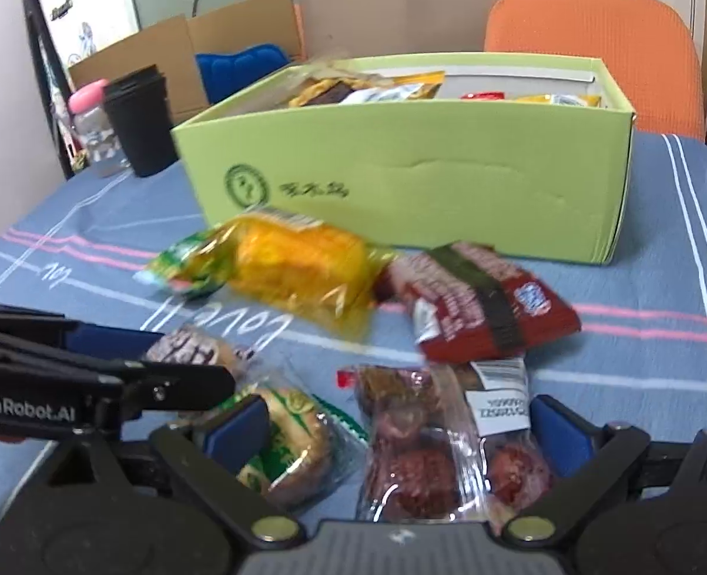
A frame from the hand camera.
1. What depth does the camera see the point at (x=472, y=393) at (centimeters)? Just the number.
14.0
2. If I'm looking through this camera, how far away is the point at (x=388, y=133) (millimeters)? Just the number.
220
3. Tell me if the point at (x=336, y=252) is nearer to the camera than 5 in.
No
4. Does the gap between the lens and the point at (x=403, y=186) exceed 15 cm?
Yes
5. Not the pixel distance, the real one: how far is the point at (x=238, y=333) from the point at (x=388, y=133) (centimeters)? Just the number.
13.4
